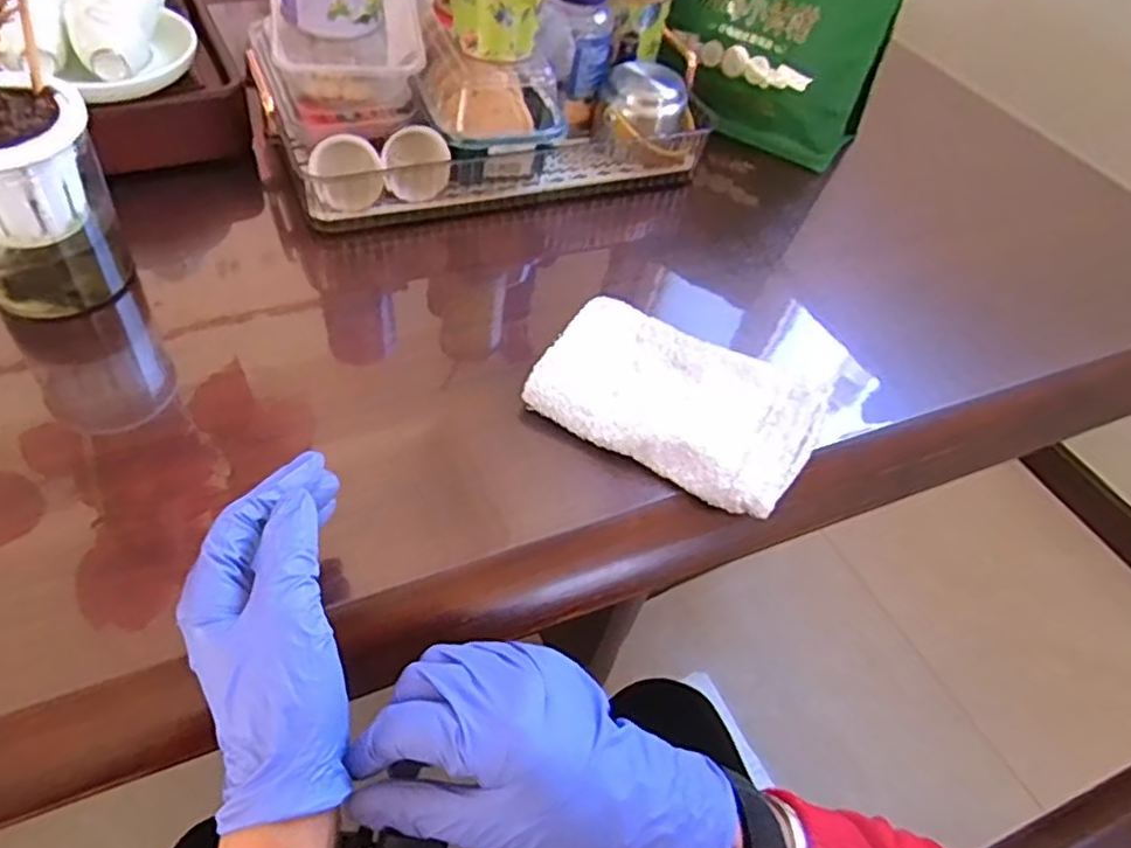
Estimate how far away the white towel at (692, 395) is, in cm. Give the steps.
Endpoints: (553, 342), (804, 467)
Actual size ≈ 18.5 cm
Size in the image = √((804 − 553)² + (467 − 342)²) = 280 px
Focal length ≈ 750 px
Depth = focal length × actual size / size in the image = 750 × 18.5 / 280 = 49.6 cm
